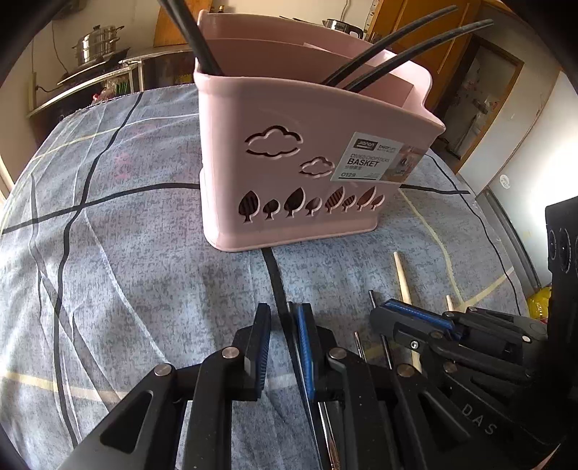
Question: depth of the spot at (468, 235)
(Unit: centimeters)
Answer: 21.9 cm

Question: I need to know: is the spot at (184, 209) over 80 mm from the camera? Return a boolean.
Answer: True

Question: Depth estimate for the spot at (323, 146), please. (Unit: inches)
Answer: 3.8 in

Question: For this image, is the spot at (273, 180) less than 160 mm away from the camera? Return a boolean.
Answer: True

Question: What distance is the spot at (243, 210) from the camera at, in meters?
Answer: 0.126 m

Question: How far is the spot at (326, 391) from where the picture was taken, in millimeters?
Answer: 65 mm

